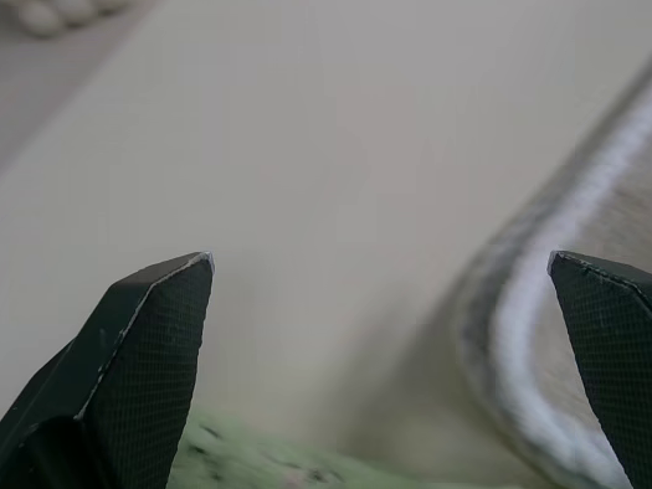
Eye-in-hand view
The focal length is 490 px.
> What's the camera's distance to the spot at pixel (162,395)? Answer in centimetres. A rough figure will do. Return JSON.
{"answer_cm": 7}
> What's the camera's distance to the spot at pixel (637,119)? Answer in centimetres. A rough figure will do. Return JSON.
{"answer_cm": 16}
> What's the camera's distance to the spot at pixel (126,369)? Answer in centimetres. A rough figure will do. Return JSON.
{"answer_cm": 7}
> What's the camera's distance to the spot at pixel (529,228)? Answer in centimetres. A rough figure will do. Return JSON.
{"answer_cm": 16}
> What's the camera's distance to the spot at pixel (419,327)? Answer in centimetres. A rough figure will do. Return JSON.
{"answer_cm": 16}
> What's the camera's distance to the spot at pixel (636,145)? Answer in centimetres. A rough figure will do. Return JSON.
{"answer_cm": 16}
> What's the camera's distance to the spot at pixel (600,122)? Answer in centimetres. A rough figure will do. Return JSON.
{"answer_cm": 17}
